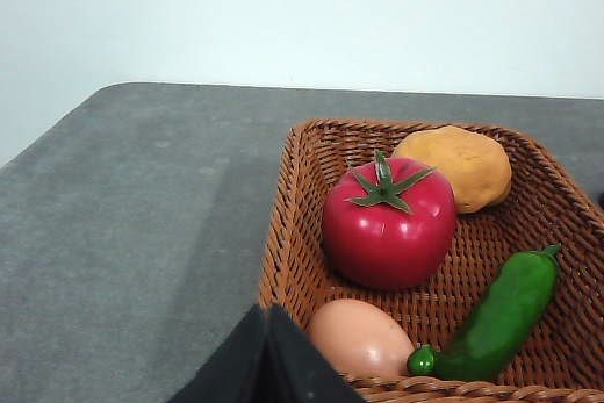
1. A point one quarter of the way from the tomato at pixel [390, 225] toward the green pepper at pixel [497, 312] lies on which side of the tomato at pixel [390, 225], right or left?
A) right
B) left
A
2. To crop this photo so the green pepper at pixel [497, 312] stays in but the egg at pixel [359, 338] is cut off, which side should I trim from, left or right?
A) left
B) right
A
3. Fill the blank with left or right so the sentence is incorrect for the camera view: 'The gripper is not to the ___ of the egg at pixel [359, 338].'
A) right
B) left
B
4. To blur out the orange-yellow fruit at pixel [459, 166] for privacy, which half of the image should I blur, right or left?
A) left
B) right
B
